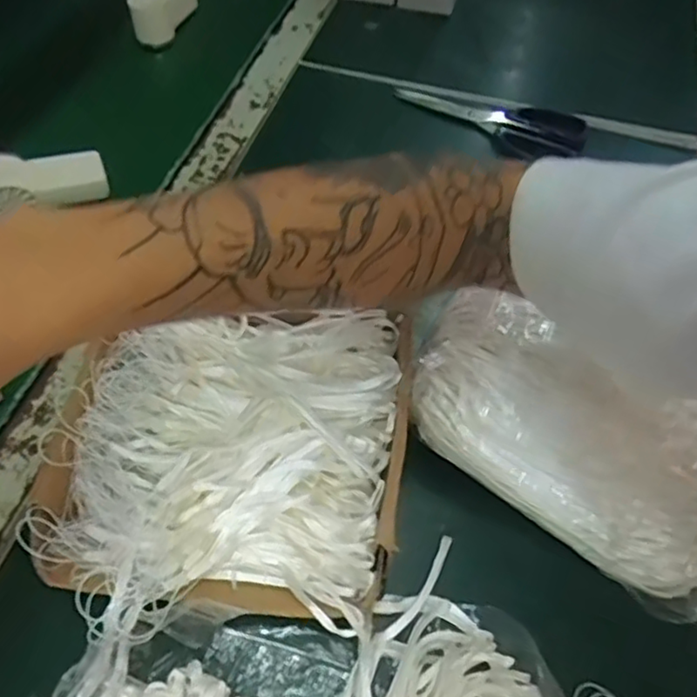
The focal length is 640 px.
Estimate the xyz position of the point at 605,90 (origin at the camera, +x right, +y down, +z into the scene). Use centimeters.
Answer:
(41.1, -41.3, 100.5)

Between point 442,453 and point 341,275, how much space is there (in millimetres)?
150

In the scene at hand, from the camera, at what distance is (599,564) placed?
367 mm

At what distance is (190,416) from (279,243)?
162 millimetres

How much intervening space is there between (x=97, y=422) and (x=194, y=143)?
0.994 feet

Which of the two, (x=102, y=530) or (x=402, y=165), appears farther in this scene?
(x=102, y=530)

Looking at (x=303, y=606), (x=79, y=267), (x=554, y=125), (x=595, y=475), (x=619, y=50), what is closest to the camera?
(x=79, y=267)

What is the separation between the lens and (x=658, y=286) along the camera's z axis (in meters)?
0.273

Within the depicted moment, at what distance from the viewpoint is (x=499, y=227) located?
309 millimetres

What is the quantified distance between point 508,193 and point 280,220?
0.382ft

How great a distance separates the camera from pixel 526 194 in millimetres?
301

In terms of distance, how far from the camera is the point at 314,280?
27.9cm

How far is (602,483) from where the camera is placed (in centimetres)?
36.4

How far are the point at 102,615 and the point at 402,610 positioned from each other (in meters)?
0.158

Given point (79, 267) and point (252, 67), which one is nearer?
point (79, 267)

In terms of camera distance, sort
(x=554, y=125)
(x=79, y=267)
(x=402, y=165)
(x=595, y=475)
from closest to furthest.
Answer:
1. (x=79, y=267)
2. (x=402, y=165)
3. (x=595, y=475)
4. (x=554, y=125)

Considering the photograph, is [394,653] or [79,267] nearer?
[79,267]

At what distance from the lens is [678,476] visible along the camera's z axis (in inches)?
14.69

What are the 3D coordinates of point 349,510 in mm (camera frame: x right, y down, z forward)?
(1, 93, 365)

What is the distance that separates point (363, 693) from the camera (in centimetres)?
32.6

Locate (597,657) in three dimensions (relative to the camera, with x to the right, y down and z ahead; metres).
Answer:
(0.149, 0.185, 0.383)

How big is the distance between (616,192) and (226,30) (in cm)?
57.1

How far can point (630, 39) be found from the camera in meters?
0.880
